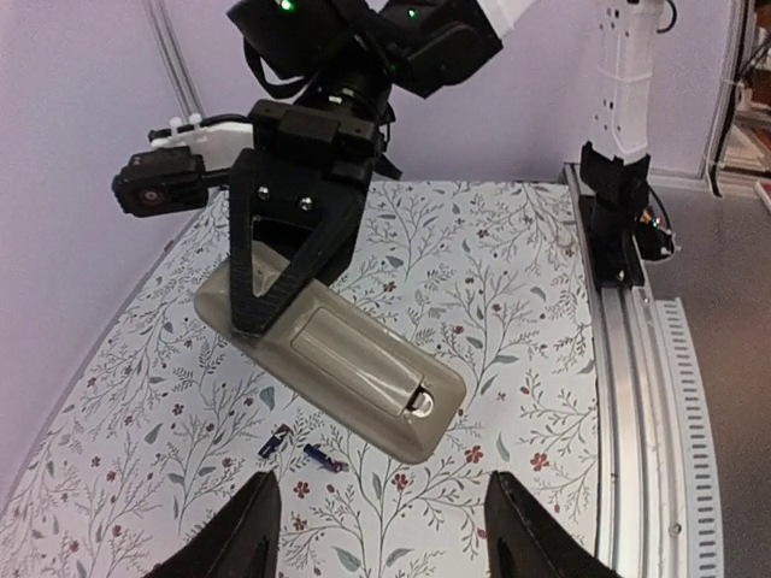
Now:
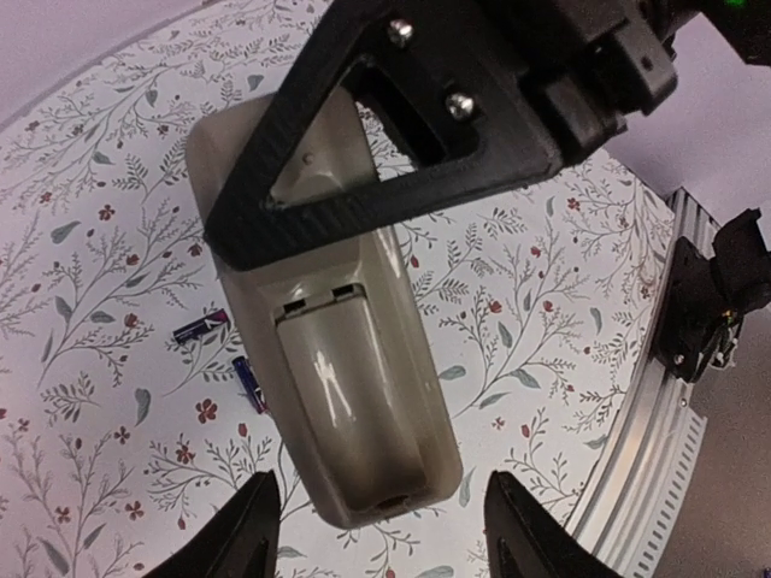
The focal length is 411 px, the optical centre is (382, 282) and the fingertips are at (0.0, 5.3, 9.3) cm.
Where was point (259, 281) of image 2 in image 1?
[274, 338]
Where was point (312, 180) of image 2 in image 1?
[268, 279]
